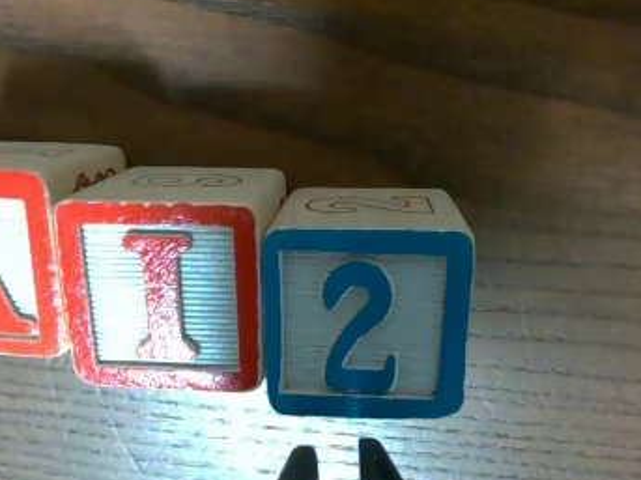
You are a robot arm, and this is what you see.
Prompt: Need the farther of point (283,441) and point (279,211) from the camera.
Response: Between point (283,441) and point (279,211), the more distant from the lens is point (283,441).

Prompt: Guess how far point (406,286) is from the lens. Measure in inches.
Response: The estimated depth of point (406,286) from the camera is 3.4 inches.

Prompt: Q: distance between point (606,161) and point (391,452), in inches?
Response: A straight line from point (606,161) to point (391,452) would be 2.8 inches long.

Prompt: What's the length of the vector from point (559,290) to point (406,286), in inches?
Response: Measured in 3D, the distance from point (559,290) to point (406,286) is 1.8 inches.

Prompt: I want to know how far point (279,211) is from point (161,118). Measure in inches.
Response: The direct distance between point (279,211) and point (161,118) works out to 1.3 inches.

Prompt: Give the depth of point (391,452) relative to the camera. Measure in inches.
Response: From the viewpoint of this photo, point (391,452) is 5.0 inches away.

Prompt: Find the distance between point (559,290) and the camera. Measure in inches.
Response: Point (559,290) has a depth from the camera of 4.5 inches.

